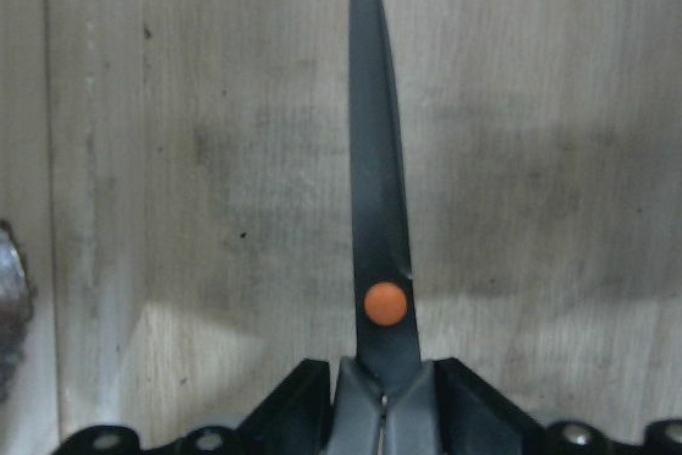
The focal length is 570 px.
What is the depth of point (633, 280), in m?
0.163
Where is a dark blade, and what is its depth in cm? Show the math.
Pixel: (388, 350)
Endpoints: (350, 171), (401, 167)
Apparent size = sqrt((401 - 350)^2 + (171 - 167)^2) = 51 px
True size ≈ 1.2 cm
Distance from the camera = focal length * true size / apparent size = 570 * 1.2 / 51 = 13.4 cm
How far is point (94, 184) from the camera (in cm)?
13.1
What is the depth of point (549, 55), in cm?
15.7
